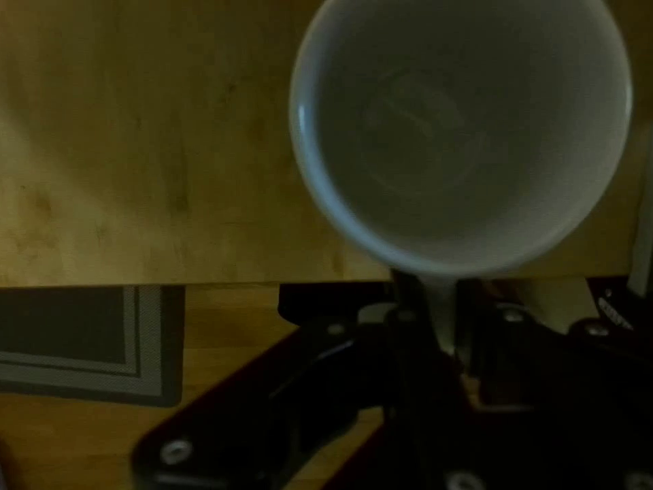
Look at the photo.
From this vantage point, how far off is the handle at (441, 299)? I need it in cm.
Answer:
around 15.4 cm
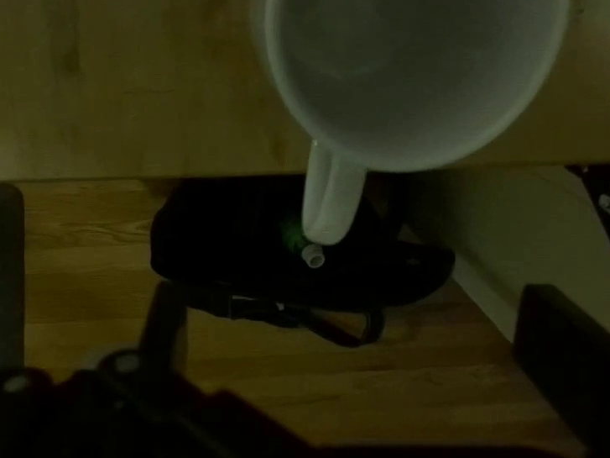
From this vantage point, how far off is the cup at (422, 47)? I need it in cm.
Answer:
around 24.3 cm
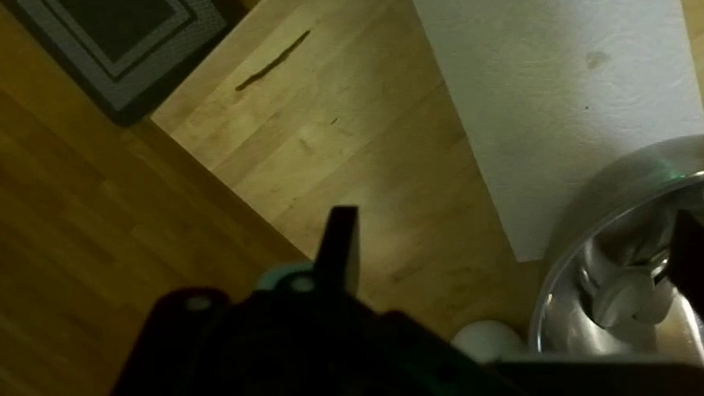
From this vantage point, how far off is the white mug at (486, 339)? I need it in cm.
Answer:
around 54.1 cm
